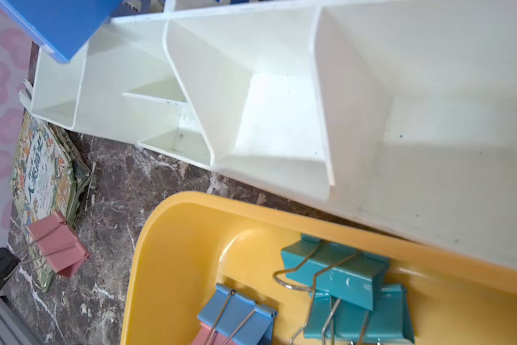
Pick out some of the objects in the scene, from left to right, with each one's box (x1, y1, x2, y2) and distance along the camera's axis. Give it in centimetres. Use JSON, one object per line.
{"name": "blue binder clip", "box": [273, 234, 389, 311], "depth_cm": 14.9}
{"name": "blue binder clip", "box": [303, 284, 415, 345], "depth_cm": 14.5}

